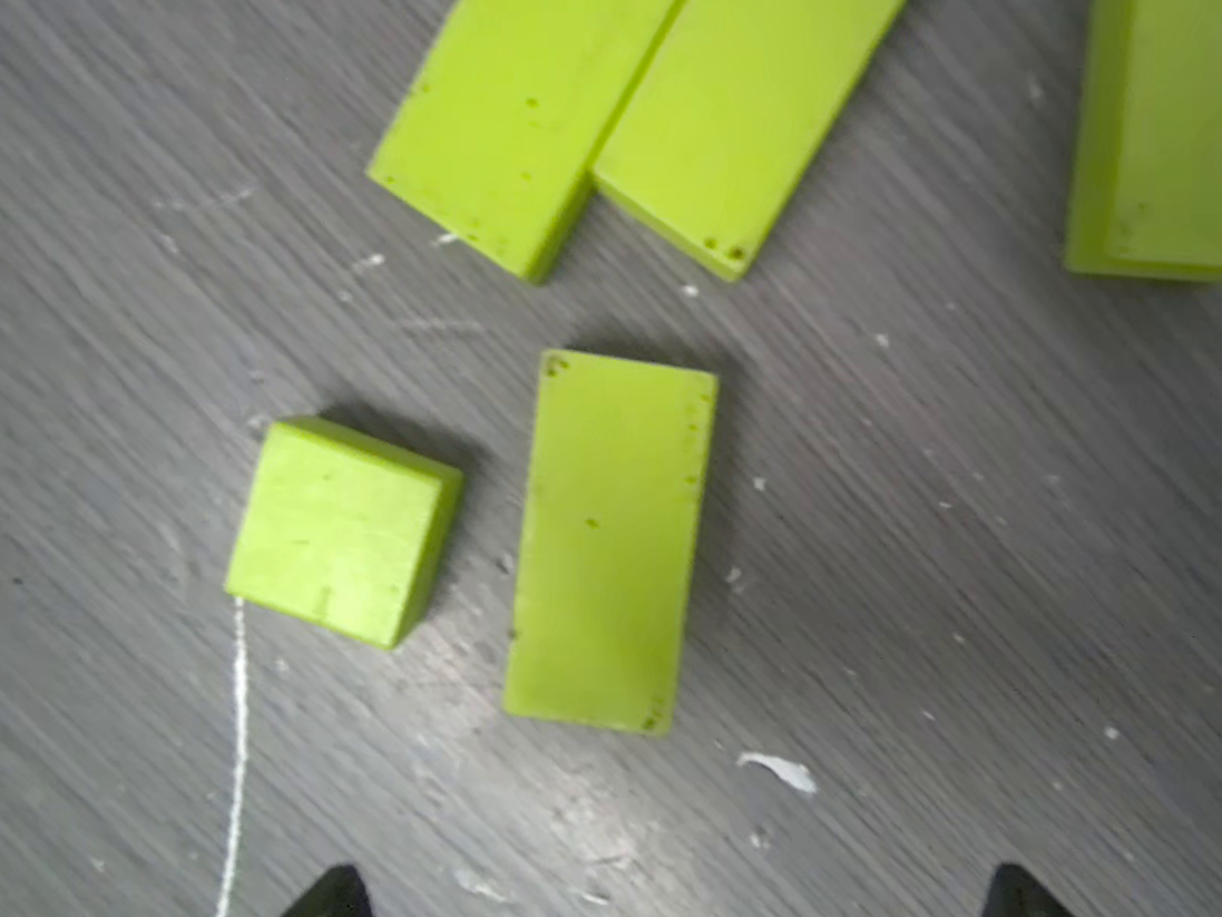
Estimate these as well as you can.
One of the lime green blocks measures 3 cm across.
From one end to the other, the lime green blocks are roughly 6 cm.
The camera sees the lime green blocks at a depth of 13 cm.
